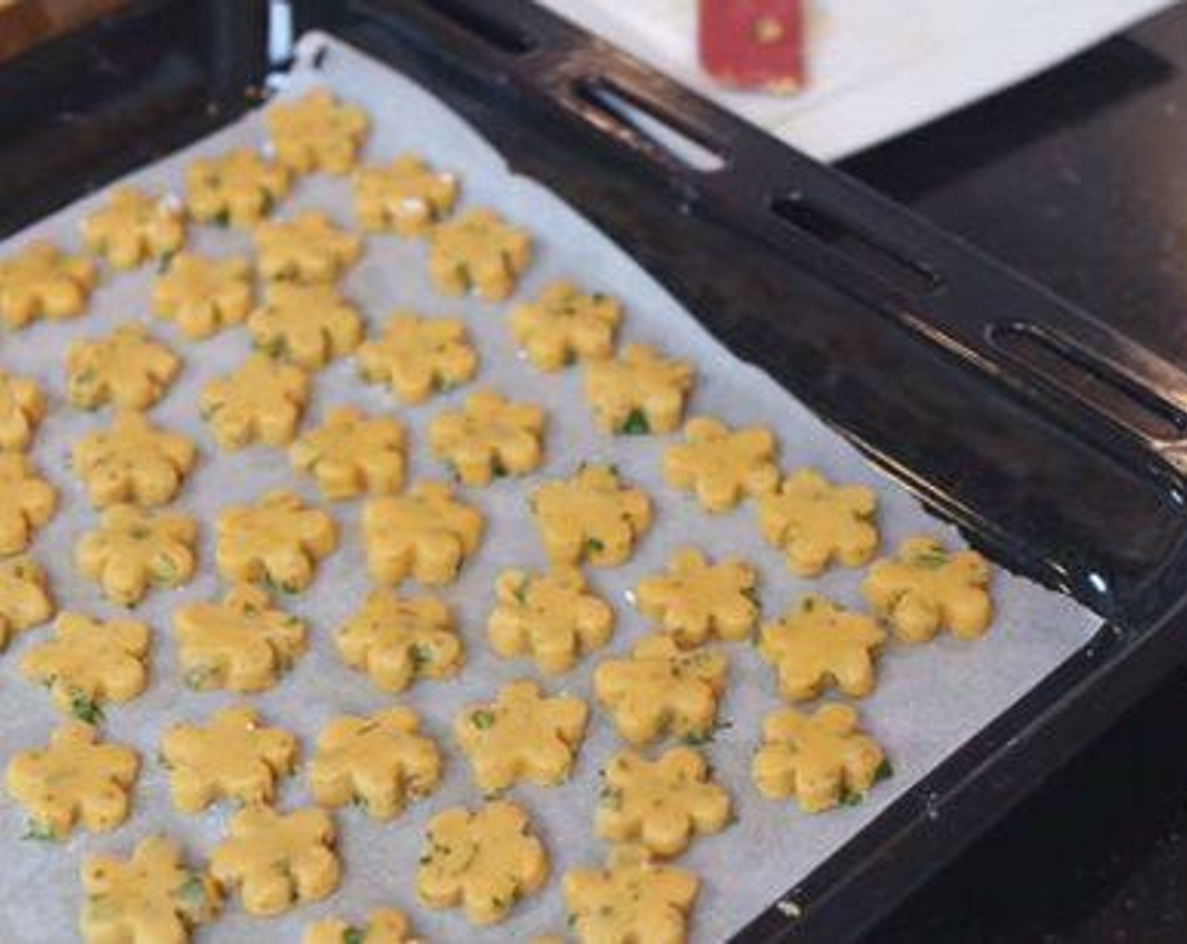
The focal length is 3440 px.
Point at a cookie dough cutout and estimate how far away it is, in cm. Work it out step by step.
Location: (817, 758)
Opposite edges: (755, 755), (886, 761)
Apparent span = sqrt((886 - 755)^2 + (761 - 755)^2) = 131 px
Real span: about 3.9 cm
Depth = focal length * real span / apparent span = 3440 * 3.9 / 131 = 102.4 cm
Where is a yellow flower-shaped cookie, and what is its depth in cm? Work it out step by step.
Location: (226, 760)
Opposite edges: (165, 769), (296, 749)
Apparent span = sqrt((296 - 165)^2 + (769 - 749)^2) = 133 px
Real span: about 3.9 cm
Depth = focal length * real span / apparent span = 3440 * 3.9 / 133 = 100.9 cm
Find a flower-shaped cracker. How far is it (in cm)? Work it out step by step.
Location: (480, 861)
Opposite edges: (416, 880), (543, 845)
Apparent span = sqrt((543 - 416)^2 + (880 - 845)^2) = 132 px
Real span: about 3.8 cm
Depth = focal length * real span / apparent span = 3440 * 3.8 / 132 = 99.0 cm
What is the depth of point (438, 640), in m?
1.059
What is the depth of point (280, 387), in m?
1.142
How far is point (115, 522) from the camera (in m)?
1.099
